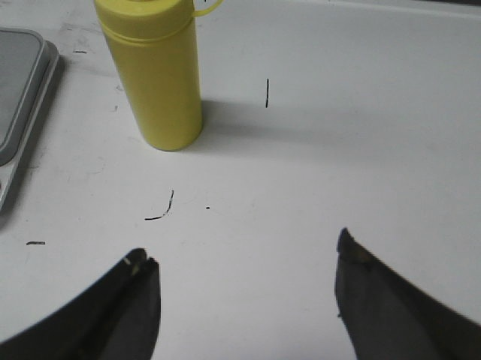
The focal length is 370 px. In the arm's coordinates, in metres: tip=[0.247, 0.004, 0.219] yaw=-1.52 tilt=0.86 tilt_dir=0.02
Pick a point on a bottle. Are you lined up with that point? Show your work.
Bottle: pixel (149, 34)
Where the gripper would land, going straight down: (239, 333)
Error right in the image ≈ -0.056 m
Error up in the image ≈ 0.156 m
Image right, in the arm's axes = (cos(yaw), sin(yaw)) = (cos(-1.52), sin(-1.52)) = (0.051, -0.999)
Image up, in the arm's axes = (-sin(yaw), cos(yaw)) = (0.999, 0.051)
Move = error right * image right + error up * image up = -0.056 * (0.051, -0.999) + 0.156 * (0.999, 0.051) = (0.153, 0.064) m
Target = tip + move = (0.247, 0.004) + (0.153, 0.064) = (0.400, 0.068) m
Distance to move = sqrt(0.153^2 + 0.064^2) = 0.166 m
Lined up (within 0.02 m)? 0.166 >= 0.02, so no
